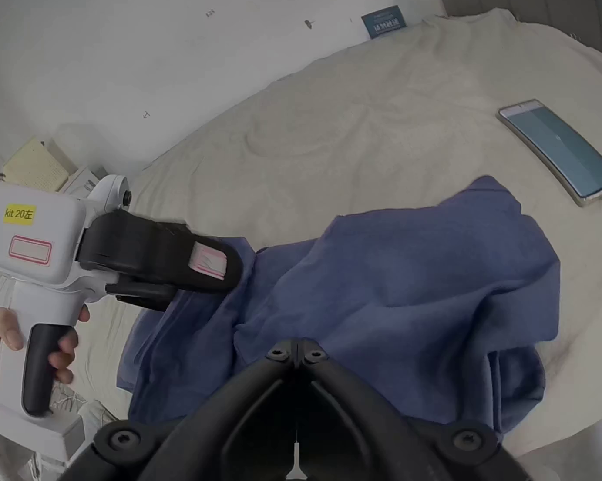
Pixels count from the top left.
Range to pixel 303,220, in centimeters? 27.4
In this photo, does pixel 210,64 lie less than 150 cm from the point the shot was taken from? Yes
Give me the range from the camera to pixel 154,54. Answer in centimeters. 84.4
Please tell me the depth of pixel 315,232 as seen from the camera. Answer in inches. 10.0
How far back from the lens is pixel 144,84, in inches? 37.8
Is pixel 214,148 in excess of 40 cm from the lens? Yes
